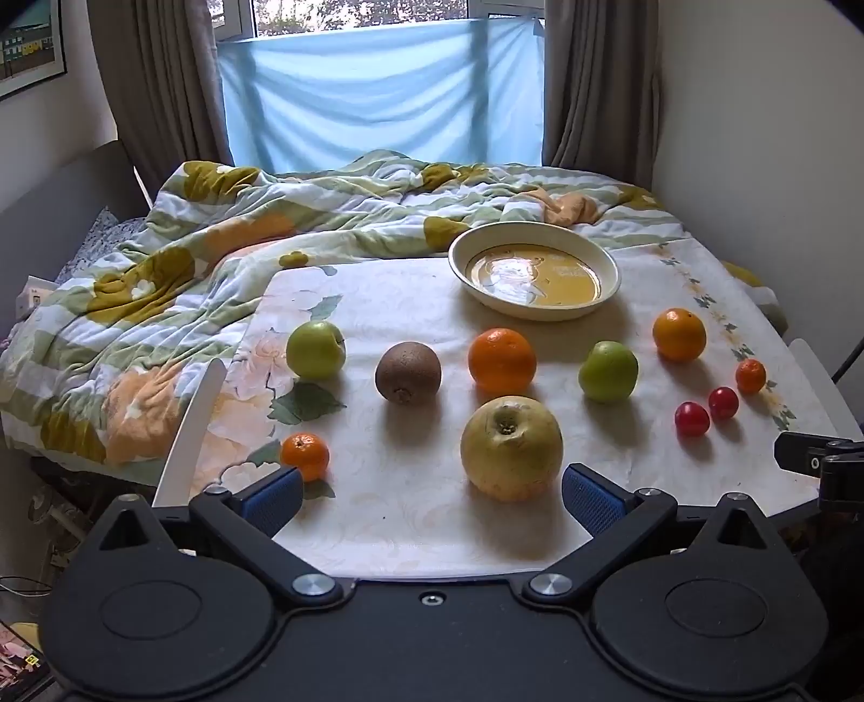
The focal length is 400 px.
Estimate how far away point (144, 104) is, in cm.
96.9
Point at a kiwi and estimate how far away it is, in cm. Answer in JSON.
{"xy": [408, 373], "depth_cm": 31.3}
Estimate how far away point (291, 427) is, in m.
0.324
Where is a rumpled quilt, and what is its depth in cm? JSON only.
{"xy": [162, 260], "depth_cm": 82.8}
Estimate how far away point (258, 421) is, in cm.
32.8
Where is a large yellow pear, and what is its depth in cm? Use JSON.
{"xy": [511, 449], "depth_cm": 24.0}
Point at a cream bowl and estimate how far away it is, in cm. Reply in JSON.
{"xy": [608, 260], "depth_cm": 43.5}
